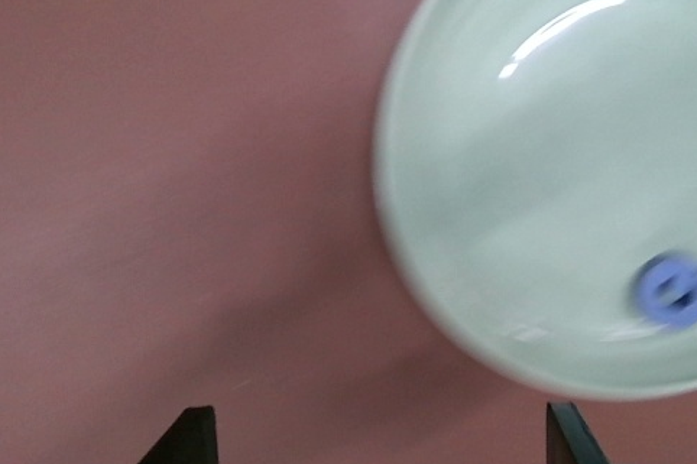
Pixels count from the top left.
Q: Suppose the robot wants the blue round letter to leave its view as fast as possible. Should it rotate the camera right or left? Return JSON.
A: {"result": "left"}
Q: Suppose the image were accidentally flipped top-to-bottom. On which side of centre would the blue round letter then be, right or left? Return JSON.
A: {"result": "right"}
